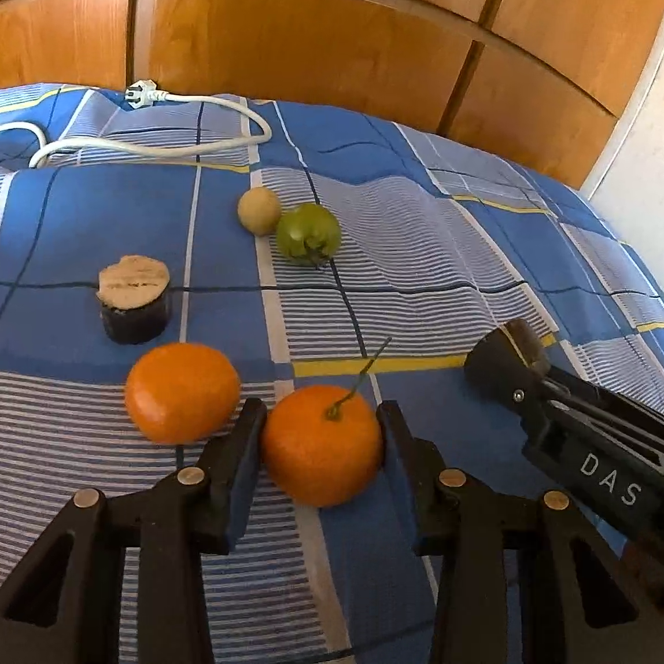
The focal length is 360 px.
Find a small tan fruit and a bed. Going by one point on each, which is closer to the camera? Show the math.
Small tan fruit: pixel (259, 210), depth ≈ 18.3 cm
Bed: pixel (51, 213), depth ≈ 15.5 cm
Depths: 15.5 < 18.3
Closer to the camera: bed
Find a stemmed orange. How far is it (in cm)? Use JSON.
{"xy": [323, 445], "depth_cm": 9.5}
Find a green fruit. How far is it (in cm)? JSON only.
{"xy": [309, 233], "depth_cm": 17.0}
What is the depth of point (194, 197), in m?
0.20
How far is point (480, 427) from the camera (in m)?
0.14
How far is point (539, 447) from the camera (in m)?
0.07
